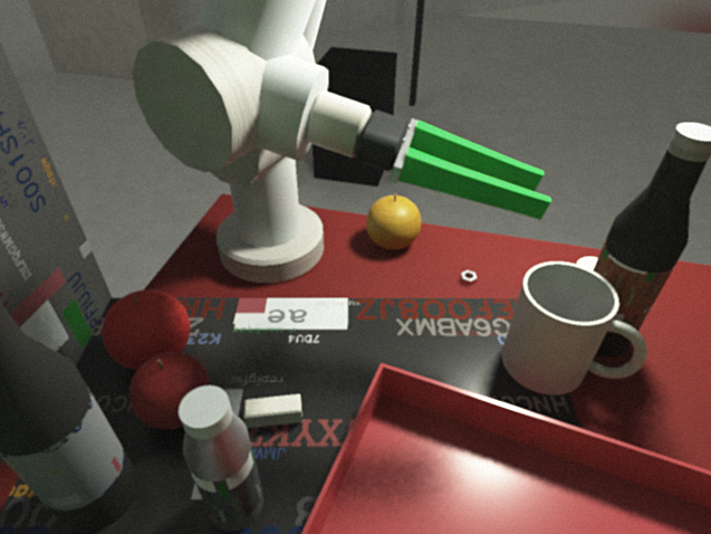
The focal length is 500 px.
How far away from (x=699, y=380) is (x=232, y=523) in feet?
1.468

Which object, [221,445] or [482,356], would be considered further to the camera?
[482,356]

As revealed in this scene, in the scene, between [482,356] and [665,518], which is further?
[482,356]

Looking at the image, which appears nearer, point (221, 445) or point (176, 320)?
point (221, 445)

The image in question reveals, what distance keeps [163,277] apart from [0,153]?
13.00 inches

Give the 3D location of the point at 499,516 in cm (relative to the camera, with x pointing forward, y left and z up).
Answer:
(38.7, -11.1, -19.2)

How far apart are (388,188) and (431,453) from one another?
184.9 centimetres

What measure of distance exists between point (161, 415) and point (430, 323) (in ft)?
0.916

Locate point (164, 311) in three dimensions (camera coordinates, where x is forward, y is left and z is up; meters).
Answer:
(0.462, 0.176, -0.041)

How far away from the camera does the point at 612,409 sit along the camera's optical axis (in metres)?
0.463

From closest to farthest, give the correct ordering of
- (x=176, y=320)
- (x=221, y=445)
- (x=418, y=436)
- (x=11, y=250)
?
1. (x=221, y=445)
2. (x=418, y=436)
3. (x=176, y=320)
4. (x=11, y=250)

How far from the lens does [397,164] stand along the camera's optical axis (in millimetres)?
355

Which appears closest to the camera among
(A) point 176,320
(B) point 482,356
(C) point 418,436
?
(C) point 418,436

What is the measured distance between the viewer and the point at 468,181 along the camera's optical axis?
14.42 inches

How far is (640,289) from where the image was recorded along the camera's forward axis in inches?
17.57

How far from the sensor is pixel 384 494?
1.309 feet

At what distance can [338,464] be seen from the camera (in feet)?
1.231

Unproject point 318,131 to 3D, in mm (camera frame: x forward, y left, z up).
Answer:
(387, 28, 104)

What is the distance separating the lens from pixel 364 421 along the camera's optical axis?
1.400 feet

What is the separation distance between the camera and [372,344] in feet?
1.701

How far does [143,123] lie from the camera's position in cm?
266.6

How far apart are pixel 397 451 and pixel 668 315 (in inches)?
13.72

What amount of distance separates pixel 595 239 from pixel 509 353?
5.438ft
